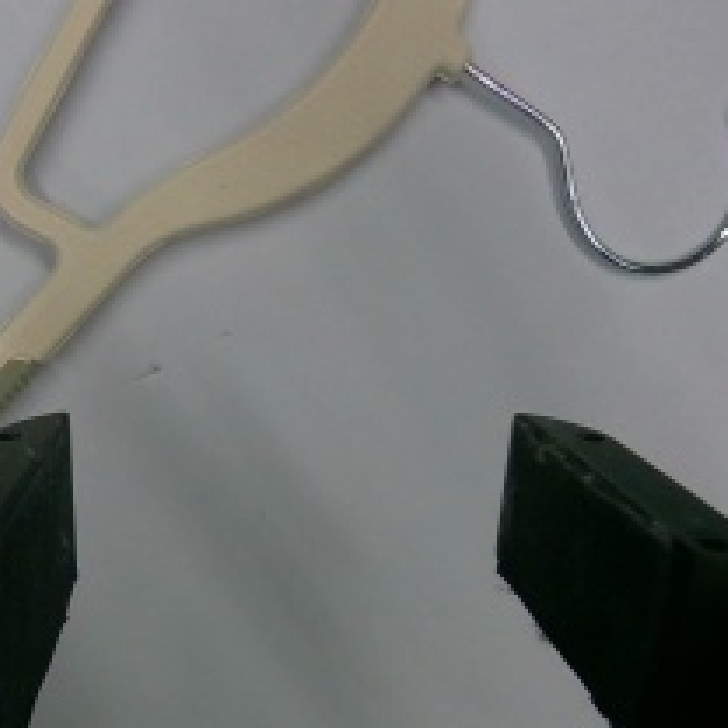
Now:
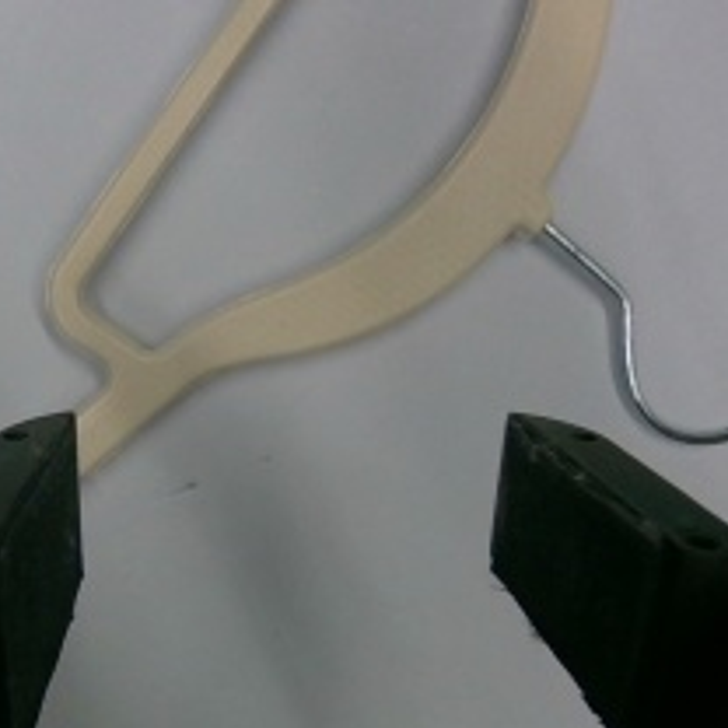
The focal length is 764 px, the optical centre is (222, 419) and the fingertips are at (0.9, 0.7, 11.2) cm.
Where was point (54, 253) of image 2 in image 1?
out of view
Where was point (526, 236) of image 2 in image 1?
[449, 78]
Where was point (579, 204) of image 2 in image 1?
[495, 41]
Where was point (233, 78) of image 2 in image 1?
out of view
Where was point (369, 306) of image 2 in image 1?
[307, 161]
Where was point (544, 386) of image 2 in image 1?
[493, 235]
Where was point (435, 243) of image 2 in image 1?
[361, 93]
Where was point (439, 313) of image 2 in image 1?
[376, 164]
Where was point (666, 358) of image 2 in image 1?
[610, 189]
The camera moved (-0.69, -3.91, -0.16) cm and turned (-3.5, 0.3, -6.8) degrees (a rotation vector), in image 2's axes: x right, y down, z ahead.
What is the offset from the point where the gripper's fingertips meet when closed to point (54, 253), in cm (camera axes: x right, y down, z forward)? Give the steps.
Same point in image 1: out of view, so can't triangulate
Depth by eye ≈ 15.7 cm
Right of the camera = (x − centre x) × depth ÷ focal length = (54 − 222) × 15.7 ÷ 764 = -3.5 cm
Down from the camera = (y − centre y) × depth ÷ focal length = (253 − 419) × 15.7 ÷ 764 = -3.4 cm
From the fingertips = (right, down, depth) − fingertips = (-3.5, -3.4, 15.7) − (0.9, 0.7, 11.2) = (-4.4, -4.1, 4.5) cm
Would closing now pinch that exact spot? no
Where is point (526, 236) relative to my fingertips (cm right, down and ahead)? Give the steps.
Same point in image 1: (449, 78)
Lens distortion: small
Corrected for the turn = (449, 78) rotated by (3.5, -0.3, 6.8) degrees = (494, 51)
Shift in y = 51 − 236 = -185 px
Pixels from centre = 51 − 419 = -368 px
Depth = (focal length × move down − pixels from centre × move ahead) ÷ shift = (764 × (-3.91) − (-368) × (-0.16)) ÷ (-185) = (-2987.24 − 58.88) ÷ (-185) = -3046.12 ÷ (-185) = 16.5 cm
Right of the camera = (x − centre x) × depth ÷ focal length = (526 − 222) × 16.5 ÷ 764 = 6.6 cm
Down from the camera = (y − centre y) × depth ÷ focal length = (236 − 419) × 16.5 ÷ 764 = -4.0 cm
From the fingertips = (right, down, depth) − fingertips = (6.6, -4.0, 16.5) − (0.9, 0.7, 11.2) = (5.7, -4.7, 5.3) cm
Would closing now pinch that exact spot? no
